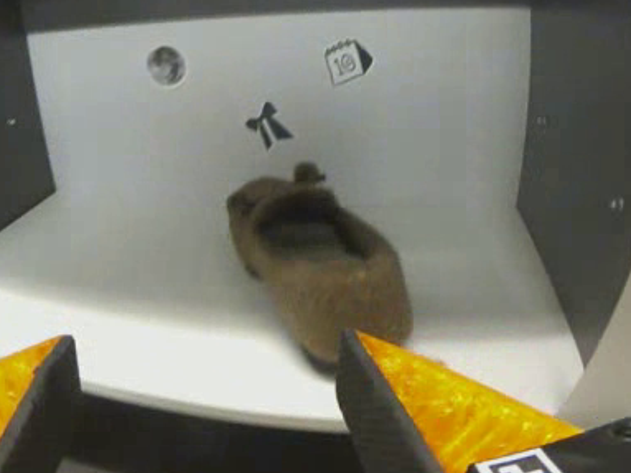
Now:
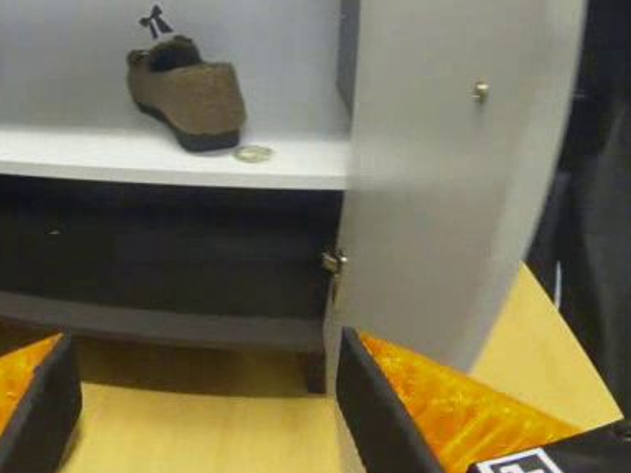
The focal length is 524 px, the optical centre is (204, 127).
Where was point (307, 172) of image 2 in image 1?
hidden
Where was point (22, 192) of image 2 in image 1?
hidden
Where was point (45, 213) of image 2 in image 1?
hidden
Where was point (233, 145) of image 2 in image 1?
hidden
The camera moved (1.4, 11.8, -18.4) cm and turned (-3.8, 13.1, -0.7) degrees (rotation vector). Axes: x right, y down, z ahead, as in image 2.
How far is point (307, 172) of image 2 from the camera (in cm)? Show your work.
Match in image 1: hidden, so can't triangulate
Depth by eye ≈ 41.8 cm
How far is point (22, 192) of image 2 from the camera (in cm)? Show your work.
Match in image 1: hidden, so can't triangulate
Depth by eye ≈ 71.4 cm
